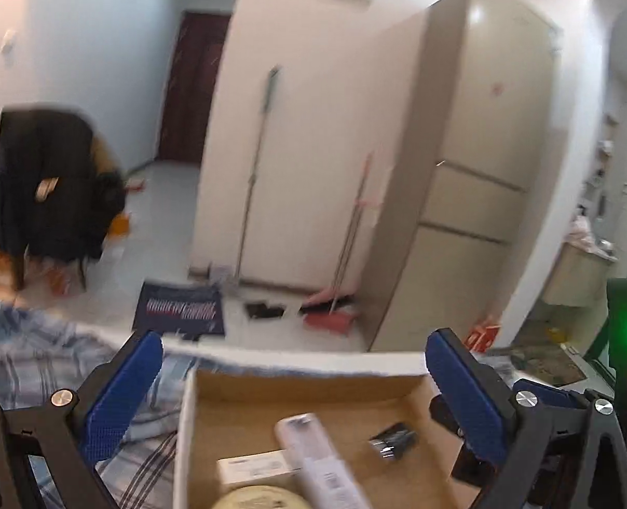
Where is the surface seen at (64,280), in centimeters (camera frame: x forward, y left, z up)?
(123.1, 123.6, -15.2)

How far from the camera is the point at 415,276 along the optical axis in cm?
129.2

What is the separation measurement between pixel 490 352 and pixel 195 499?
192.5cm

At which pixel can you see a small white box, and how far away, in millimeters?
[250, 466], 179 millimeters

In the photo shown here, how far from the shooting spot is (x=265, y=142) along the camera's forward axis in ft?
4.768

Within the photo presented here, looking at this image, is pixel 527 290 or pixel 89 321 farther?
pixel 527 290

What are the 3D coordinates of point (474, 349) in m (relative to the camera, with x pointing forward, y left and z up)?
(1.460, -0.841, -0.500)

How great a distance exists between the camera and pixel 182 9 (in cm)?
297.4

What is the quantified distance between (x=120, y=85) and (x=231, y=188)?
205.8 cm

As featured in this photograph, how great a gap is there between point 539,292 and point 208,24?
4.411 m

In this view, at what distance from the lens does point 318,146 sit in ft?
4.872

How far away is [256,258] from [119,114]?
7.402ft

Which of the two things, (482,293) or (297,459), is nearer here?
(297,459)

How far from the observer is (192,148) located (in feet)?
12.466

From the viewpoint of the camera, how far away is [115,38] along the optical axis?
1892 millimetres

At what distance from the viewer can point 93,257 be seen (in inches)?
48.07

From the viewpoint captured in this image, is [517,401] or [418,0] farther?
[418,0]

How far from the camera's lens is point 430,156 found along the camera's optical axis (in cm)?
115.9
